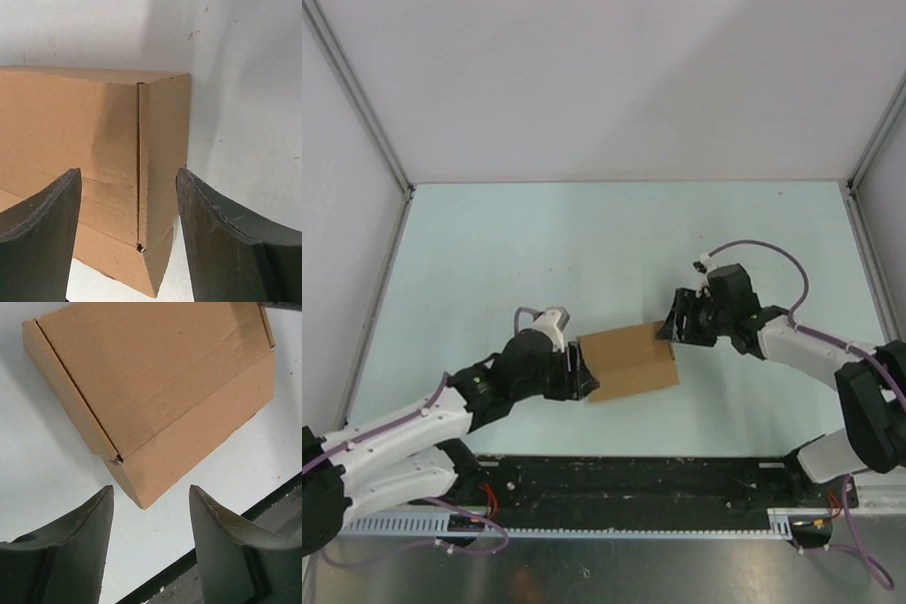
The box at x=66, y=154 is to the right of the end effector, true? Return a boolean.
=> false
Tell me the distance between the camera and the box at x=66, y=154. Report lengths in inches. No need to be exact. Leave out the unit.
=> 8
